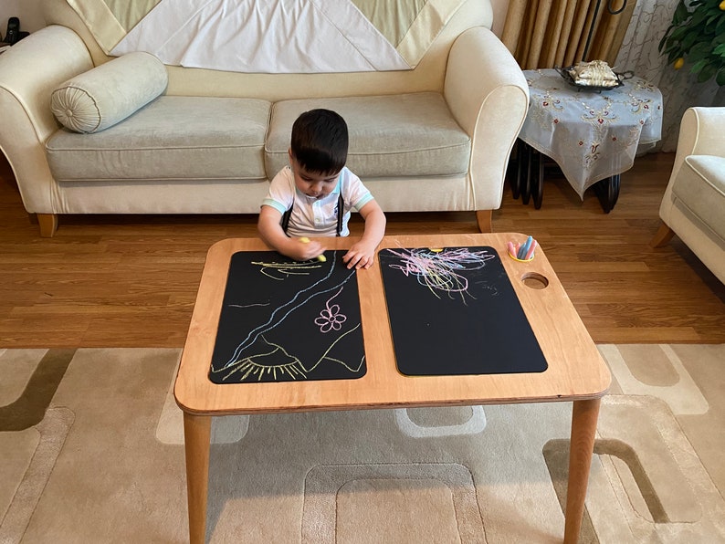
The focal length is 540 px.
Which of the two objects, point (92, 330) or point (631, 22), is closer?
point (92, 330)

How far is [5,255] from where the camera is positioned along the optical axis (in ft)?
6.86

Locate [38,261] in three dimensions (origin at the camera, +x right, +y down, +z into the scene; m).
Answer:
(-1.24, -0.04, 2.06)

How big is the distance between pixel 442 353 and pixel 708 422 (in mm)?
933

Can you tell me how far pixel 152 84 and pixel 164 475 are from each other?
1553 mm

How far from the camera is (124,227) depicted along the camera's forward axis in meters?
2.28

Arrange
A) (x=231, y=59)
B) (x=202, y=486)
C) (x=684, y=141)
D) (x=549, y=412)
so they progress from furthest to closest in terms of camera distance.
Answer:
(x=231, y=59) → (x=684, y=141) → (x=549, y=412) → (x=202, y=486)

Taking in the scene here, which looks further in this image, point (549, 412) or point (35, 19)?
point (35, 19)

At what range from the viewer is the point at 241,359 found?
1017mm

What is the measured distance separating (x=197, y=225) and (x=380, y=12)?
4.00ft

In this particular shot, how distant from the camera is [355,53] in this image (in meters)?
2.34

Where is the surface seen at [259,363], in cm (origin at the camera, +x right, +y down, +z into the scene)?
(-19, 17, 101)

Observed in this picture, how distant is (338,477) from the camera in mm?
1320

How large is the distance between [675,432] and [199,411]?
4.08 feet

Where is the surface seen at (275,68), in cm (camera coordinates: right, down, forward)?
(-38, -89, 235)

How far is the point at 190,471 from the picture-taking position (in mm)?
1044

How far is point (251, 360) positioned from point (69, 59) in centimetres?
181

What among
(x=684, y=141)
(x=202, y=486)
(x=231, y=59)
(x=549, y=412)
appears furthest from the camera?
(x=231, y=59)

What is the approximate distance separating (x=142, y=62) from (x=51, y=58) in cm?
33

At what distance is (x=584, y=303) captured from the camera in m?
1.90

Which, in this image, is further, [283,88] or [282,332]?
[283,88]

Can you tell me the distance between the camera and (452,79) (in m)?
2.24

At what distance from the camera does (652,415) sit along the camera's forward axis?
58.1 inches
